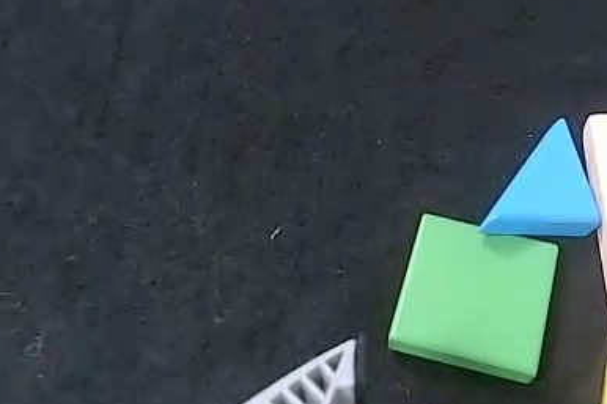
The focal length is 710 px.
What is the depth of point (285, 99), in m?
0.204
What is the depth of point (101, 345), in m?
0.171
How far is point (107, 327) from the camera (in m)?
0.173
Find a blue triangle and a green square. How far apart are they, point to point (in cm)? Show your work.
Blue triangle: at (548, 200), depth ≈ 18.4 cm
Green square: at (474, 294), depth ≈ 16.8 cm
Gap across the image ≈ 3.1 cm
Depth gap = 18.4 - 16.8 = 1.6 cm
Distance = √(gap across the image² + depth gap²) = √(3.1² + 1.6²) = 3.5 cm
